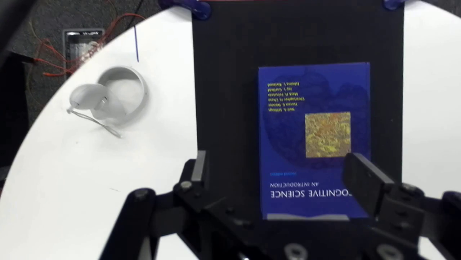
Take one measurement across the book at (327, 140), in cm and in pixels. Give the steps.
Actual size ~ 18.1 cm
Opposite edges: (259, 142), (370, 140)
Size in the image = sqrt((370 - 259)**2 + (142 - 140)**2) = 111 px
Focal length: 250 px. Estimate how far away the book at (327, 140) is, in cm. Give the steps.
Distance from the camera = focal length * actual size / size in the image = 250 * 18.1 / 111 = 40.8 cm
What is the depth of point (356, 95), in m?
0.40
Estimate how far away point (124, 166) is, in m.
0.46
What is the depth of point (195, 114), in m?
0.45
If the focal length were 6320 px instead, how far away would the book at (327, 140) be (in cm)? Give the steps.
Distance from the camera = focal length * actual size / size in the image = 6320 * 18.1 / 111 = 1030.6 cm
